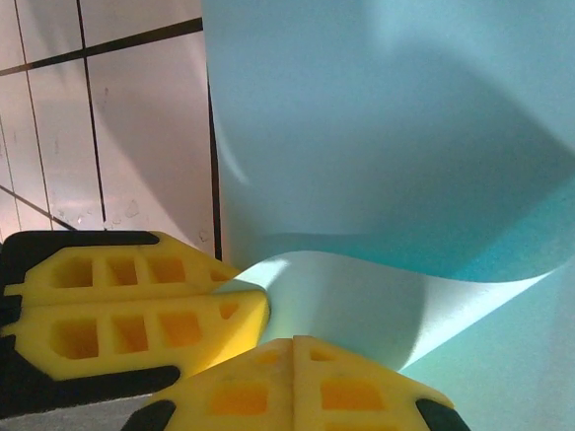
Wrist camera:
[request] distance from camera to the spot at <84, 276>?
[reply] Approximately 0.109 m.
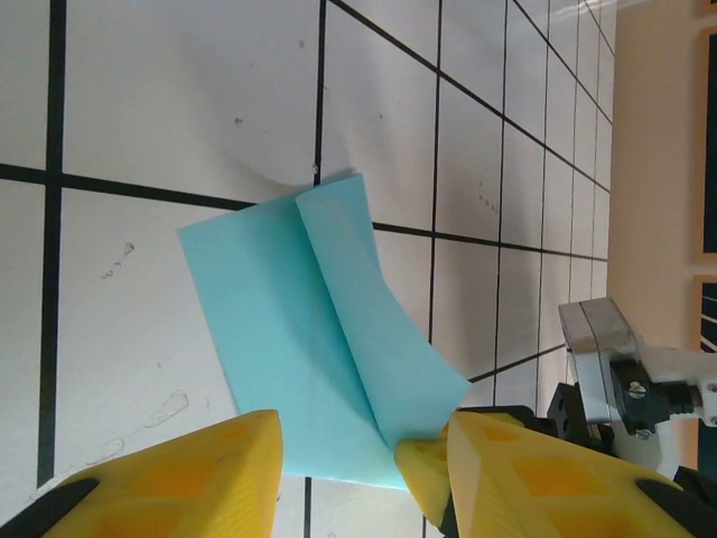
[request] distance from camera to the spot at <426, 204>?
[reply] Approximately 0.264 m.
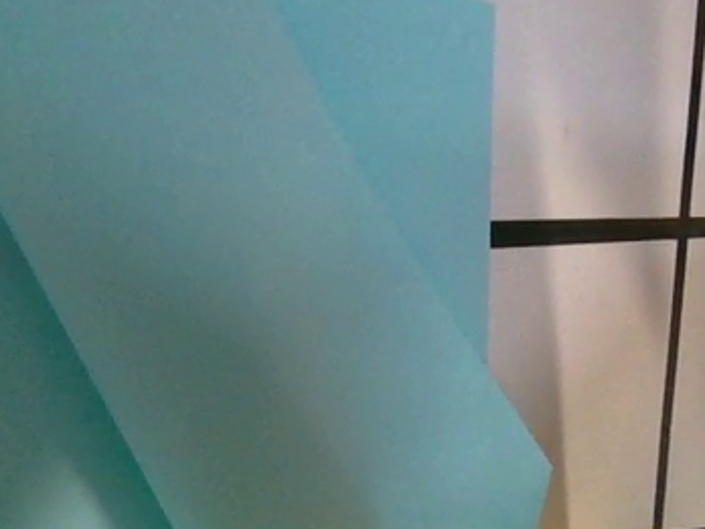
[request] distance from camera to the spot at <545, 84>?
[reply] Approximately 0.117 m.
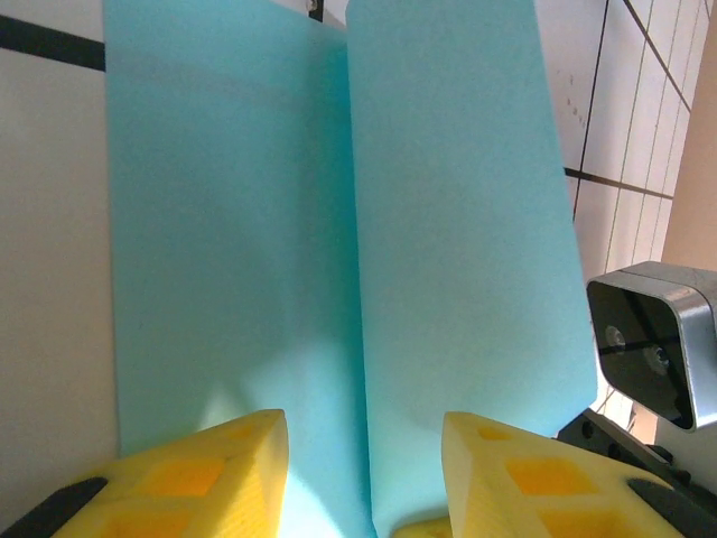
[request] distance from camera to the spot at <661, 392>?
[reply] Approximately 0.135 m.
